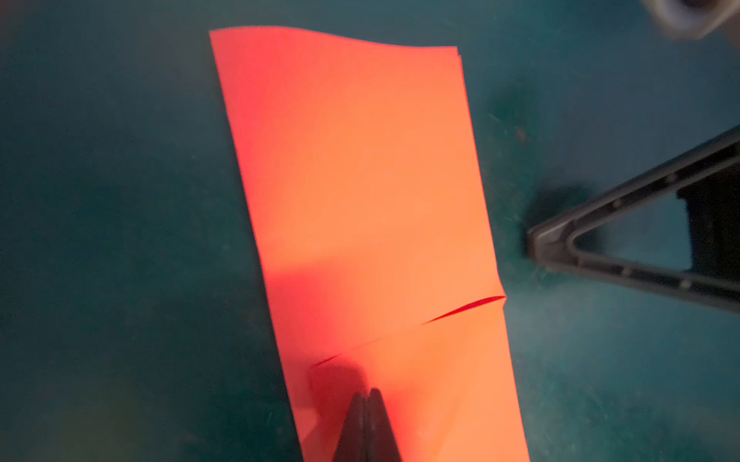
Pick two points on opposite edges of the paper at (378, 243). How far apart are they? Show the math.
True size ≈ 9.5 cm
Opposite edges: (261, 265), (488, 223)
Size in pixels = √((488 - 261)² + (265 - 223)²) = 231 px
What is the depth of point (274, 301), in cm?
8.7
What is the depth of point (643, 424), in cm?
14.9
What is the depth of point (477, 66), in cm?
11.7
